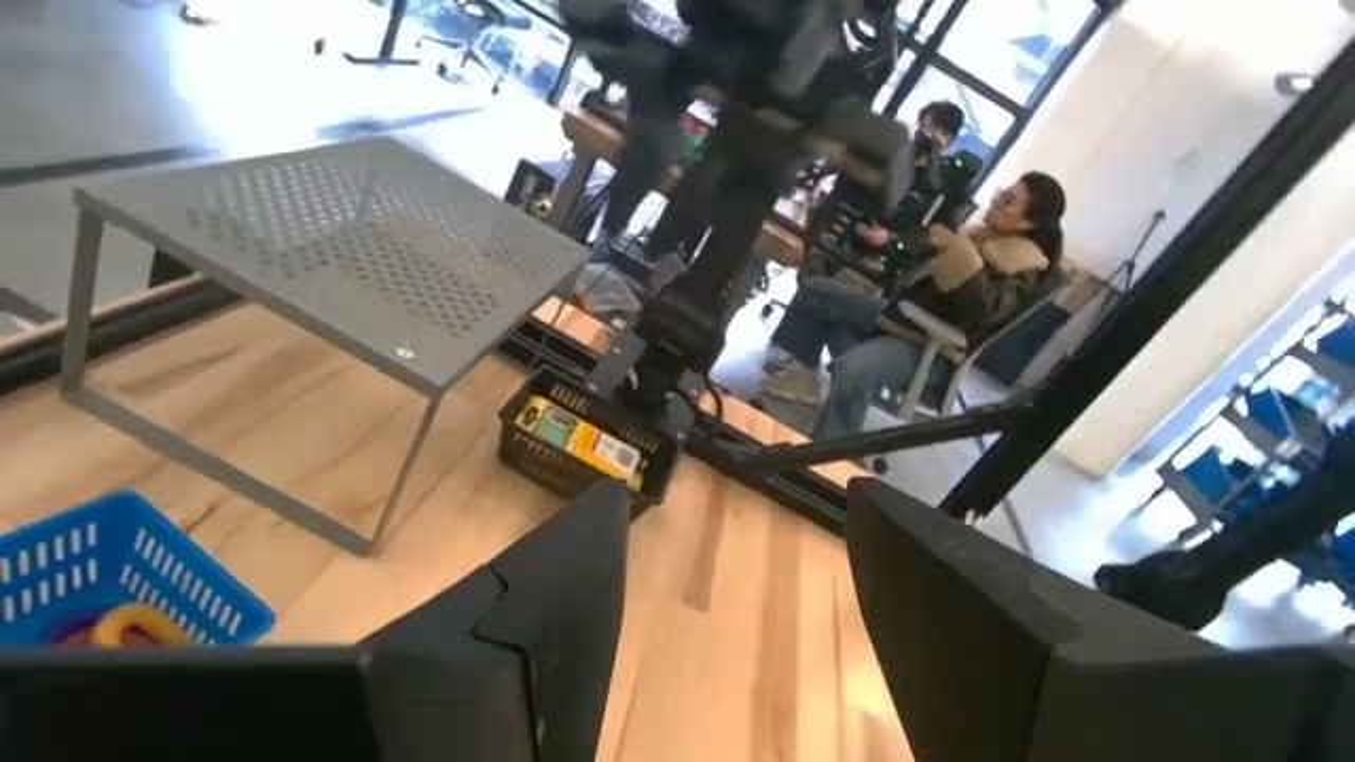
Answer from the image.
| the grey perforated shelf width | 23.3cm |
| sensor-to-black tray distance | 63.7cm |
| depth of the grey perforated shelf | 47.4cm |
